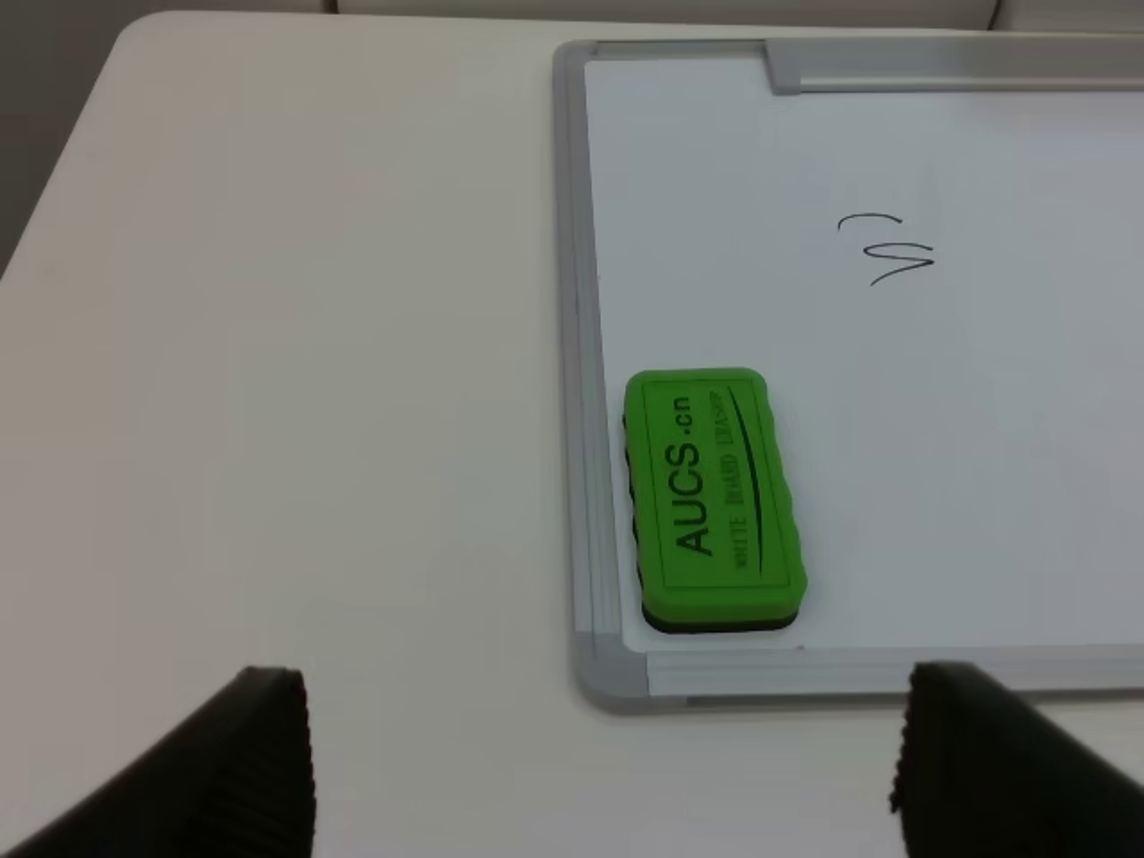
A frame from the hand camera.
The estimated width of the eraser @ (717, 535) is six centimetres.
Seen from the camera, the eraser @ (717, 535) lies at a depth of forty centimetres.
